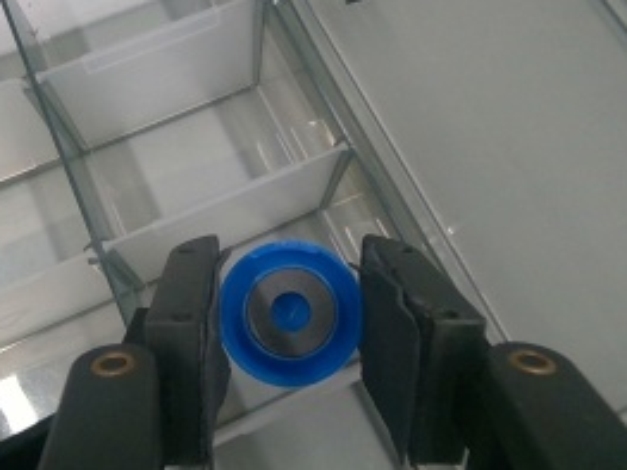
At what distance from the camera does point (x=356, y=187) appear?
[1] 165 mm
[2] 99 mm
[1] 165 mm
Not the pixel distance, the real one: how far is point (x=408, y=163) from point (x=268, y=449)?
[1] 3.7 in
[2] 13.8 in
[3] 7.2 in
[1] 3.7 in
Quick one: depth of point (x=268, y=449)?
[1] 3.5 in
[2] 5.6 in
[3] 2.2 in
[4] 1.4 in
[2] 5.6 in
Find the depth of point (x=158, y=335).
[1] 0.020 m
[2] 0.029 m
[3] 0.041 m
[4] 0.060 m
[4] 0.060 m
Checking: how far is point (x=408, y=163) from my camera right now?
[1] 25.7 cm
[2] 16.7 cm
[2] 16.7 cm
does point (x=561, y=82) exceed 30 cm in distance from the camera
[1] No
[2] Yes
[1] No
